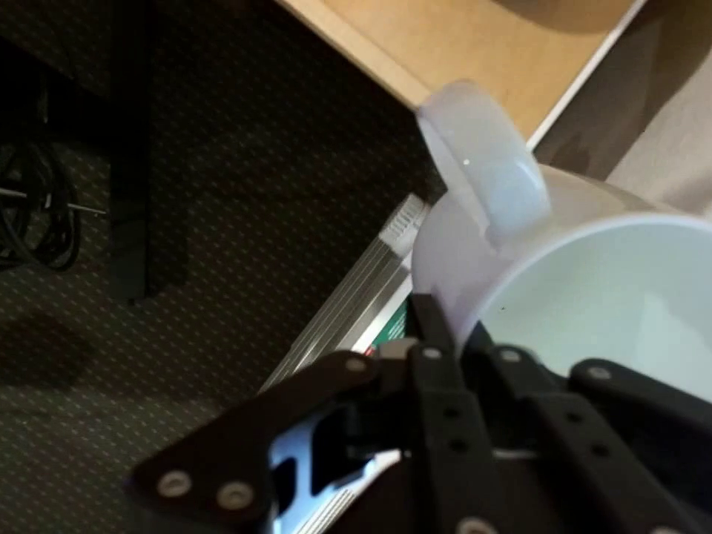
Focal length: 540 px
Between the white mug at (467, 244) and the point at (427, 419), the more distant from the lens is the white mug at (467, 244).
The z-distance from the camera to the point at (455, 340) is 146 millimetres.
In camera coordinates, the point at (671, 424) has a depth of 106 millimetres.
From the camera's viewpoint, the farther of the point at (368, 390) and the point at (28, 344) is the point at (28, 344).
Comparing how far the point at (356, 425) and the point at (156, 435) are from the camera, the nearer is the point at (356, 425).
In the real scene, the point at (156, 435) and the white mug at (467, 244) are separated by 1216 millimetres, point to point.
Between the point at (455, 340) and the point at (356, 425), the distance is 40 millimetres.
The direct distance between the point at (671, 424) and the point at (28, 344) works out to 1324 millimetres.
